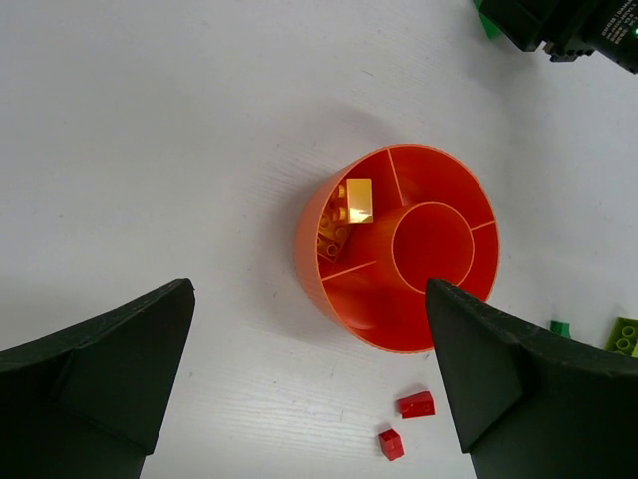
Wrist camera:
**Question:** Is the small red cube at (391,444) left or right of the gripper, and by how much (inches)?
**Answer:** right: 2.8

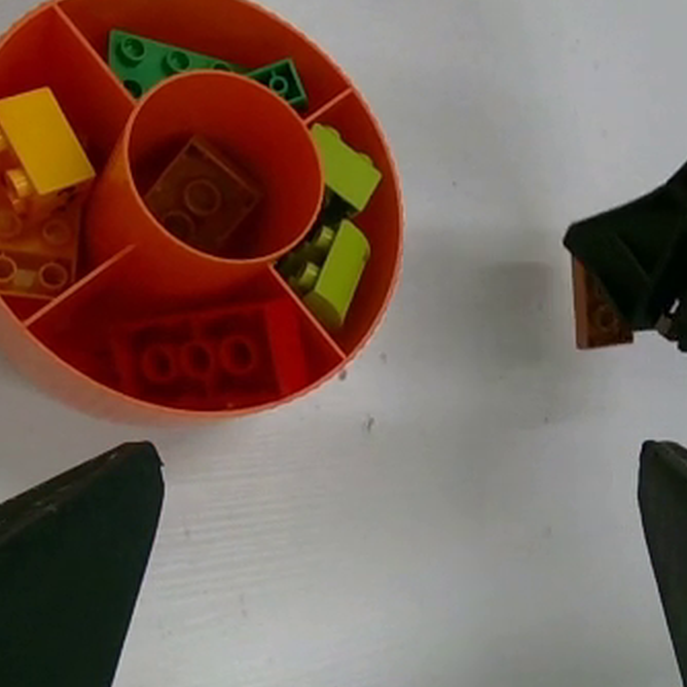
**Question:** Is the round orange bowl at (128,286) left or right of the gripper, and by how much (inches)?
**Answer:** left: 3.7

